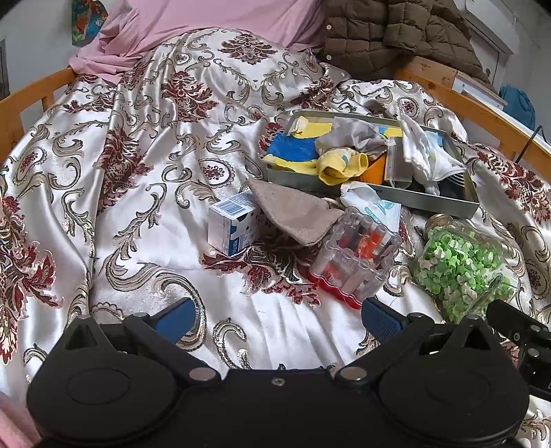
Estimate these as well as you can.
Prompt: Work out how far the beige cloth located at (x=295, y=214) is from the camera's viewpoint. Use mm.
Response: About 276 mm from the camera.

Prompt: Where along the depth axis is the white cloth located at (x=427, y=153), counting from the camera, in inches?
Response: The depth is 13.3 in.

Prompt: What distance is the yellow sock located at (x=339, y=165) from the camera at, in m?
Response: Approximately 0.335 m.

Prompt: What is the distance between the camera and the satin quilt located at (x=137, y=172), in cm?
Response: It's about 34.4 cm away.

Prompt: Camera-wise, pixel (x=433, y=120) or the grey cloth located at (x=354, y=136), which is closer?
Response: That's the grey cloth located at (x=354, y=136).

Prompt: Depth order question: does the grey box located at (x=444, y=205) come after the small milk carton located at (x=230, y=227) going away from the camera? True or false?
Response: true

